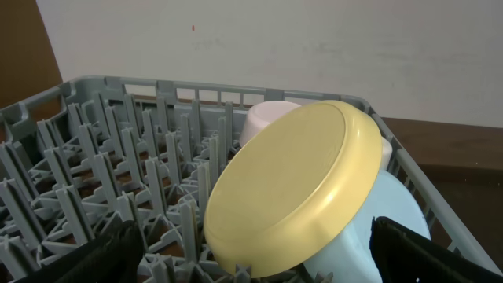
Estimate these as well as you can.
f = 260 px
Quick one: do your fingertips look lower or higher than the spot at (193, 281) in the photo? higher
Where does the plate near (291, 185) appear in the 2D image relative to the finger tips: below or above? above
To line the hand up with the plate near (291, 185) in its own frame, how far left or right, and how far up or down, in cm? right by 2.8 / down by 3.7
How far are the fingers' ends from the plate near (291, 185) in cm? 9.4
